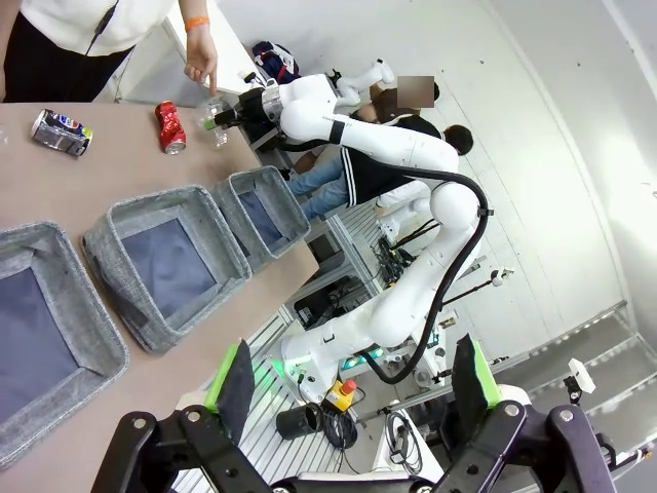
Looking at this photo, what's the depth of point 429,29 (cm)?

286.3 centimetres

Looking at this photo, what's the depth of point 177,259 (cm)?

66.6 centimetres

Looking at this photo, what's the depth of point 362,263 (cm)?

206.4 centimetres

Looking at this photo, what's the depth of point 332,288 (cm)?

261.6 centimetres

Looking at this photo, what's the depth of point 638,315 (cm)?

275.2 centimetres

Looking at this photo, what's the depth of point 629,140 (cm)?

178.8 centimetres

